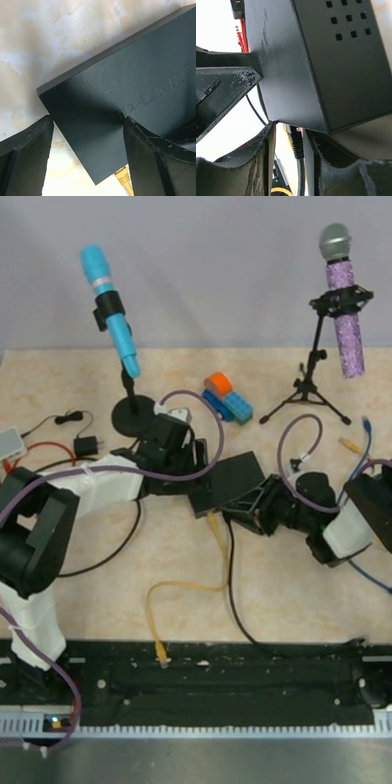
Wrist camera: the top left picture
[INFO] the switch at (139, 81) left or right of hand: right
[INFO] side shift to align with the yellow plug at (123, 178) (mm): right by 38
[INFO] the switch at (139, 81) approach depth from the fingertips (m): 0.023
